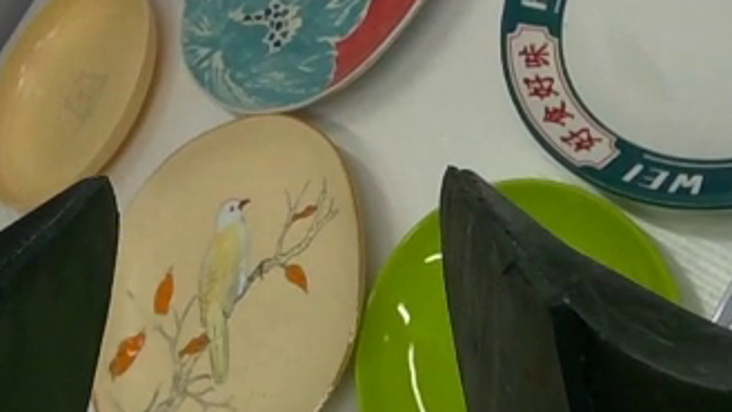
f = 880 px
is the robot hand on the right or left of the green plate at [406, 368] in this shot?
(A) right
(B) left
B
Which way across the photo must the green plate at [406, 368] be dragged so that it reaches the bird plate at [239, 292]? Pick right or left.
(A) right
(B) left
B
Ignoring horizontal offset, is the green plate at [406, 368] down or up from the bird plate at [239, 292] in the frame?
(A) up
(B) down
B
